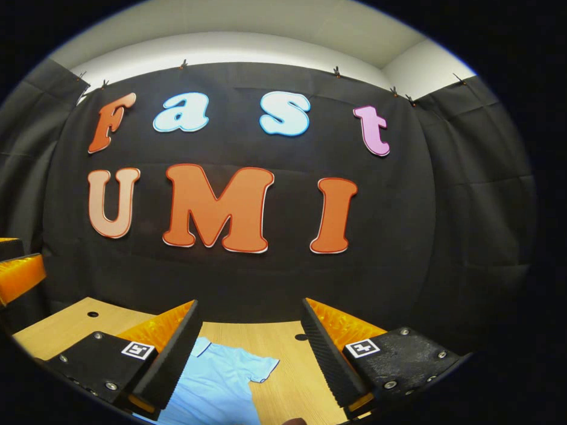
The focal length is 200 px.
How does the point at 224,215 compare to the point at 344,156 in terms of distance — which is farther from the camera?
the point at 344,156

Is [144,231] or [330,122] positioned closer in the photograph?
[144,231]

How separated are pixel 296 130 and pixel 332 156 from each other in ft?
0.572

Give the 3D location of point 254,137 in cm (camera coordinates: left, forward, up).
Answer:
(9.4, 64.3, 30.6)

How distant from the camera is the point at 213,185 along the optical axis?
1.886 feet

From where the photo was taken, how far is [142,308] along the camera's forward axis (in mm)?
524

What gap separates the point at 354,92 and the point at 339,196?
714 millimetres

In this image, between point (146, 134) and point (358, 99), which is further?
point (358, 99)

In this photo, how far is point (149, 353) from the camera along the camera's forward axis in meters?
0.042

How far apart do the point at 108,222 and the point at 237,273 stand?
1.723ft

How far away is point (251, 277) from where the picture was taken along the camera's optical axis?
610 mm

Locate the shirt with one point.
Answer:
(217, 389)

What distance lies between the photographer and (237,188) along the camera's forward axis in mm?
588

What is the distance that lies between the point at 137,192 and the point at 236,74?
2.390 feet

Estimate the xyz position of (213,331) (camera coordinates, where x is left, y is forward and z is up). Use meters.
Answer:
(0.227, 0.541, -0.483)

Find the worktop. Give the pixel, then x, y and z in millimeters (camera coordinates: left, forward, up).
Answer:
(282, 364), at (-27, 399, -492)

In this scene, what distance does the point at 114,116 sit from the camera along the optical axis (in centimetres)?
49.3

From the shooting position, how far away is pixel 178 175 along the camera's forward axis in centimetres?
55.0

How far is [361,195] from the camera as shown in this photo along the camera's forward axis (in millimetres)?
712
